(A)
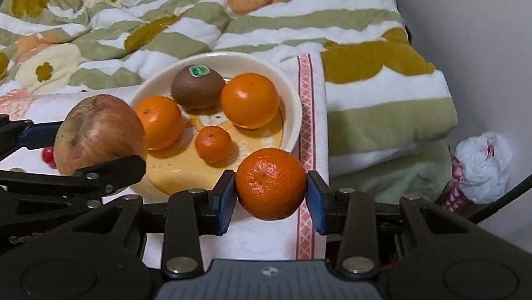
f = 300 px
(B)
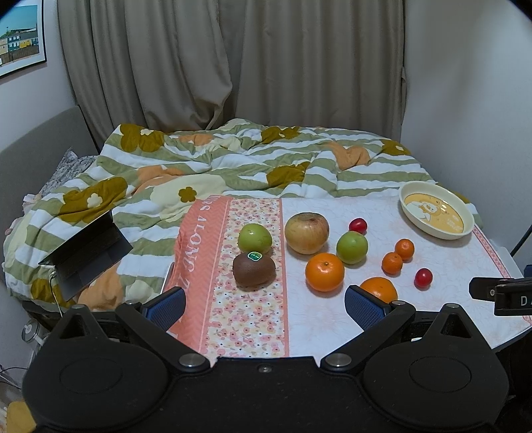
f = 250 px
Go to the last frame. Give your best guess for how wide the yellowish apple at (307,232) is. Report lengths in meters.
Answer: 0.072
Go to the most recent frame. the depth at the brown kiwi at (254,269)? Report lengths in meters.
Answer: 0.353
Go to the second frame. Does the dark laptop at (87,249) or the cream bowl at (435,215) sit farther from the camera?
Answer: dark laptop
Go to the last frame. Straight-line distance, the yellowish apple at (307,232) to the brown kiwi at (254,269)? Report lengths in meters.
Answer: 0.099
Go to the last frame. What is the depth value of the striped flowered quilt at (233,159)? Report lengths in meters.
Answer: 1.035
